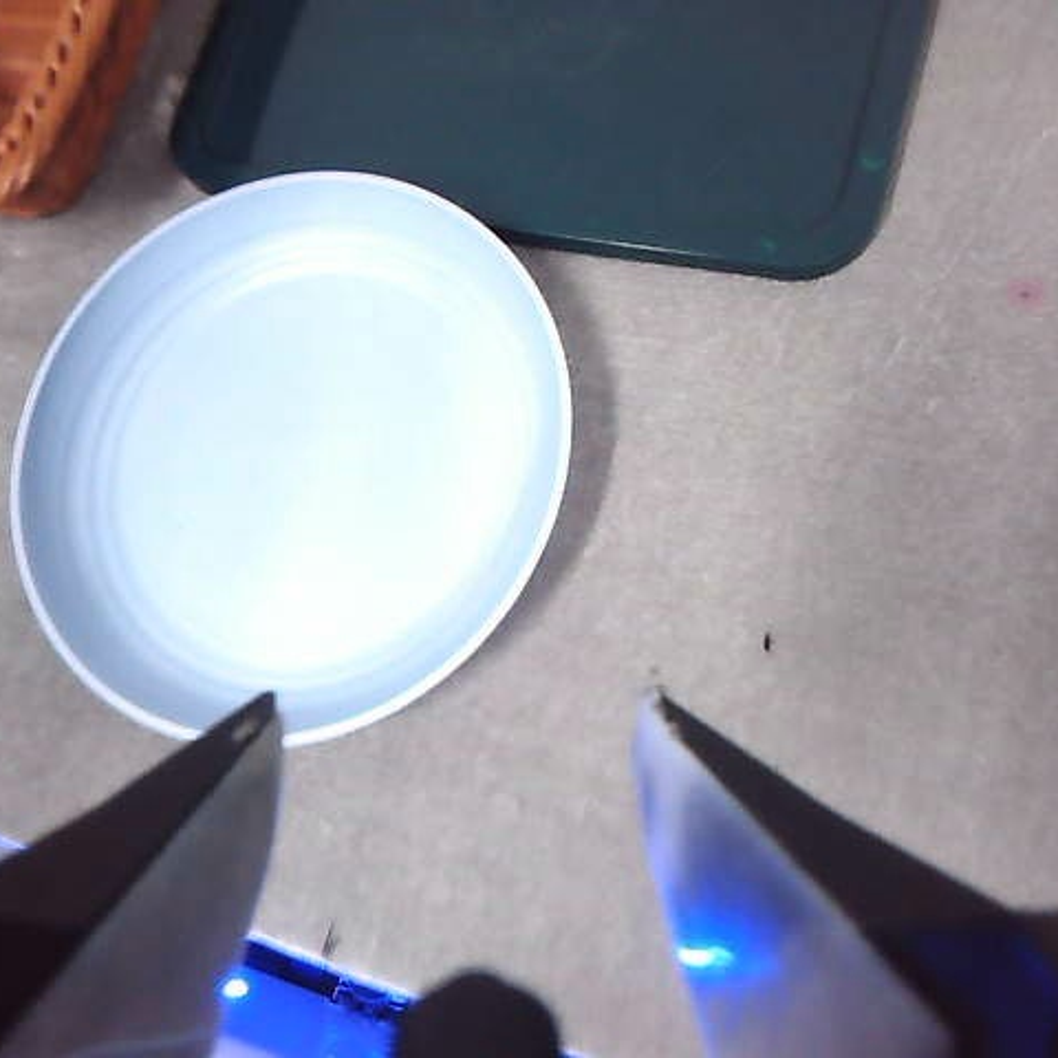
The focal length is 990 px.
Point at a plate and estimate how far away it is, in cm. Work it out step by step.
Location: (294, 435)
Opposite edges: (290, 177), (290, 741)
Apparent span = 741 − 177 = 564 px
Actual span ≈ 19.6 cm
Depth = focal length × actual span / apparent span = 990 × 19.6 / 564 = 34.4 cm
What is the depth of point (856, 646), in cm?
29.0
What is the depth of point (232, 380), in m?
0.367
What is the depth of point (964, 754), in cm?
27.7
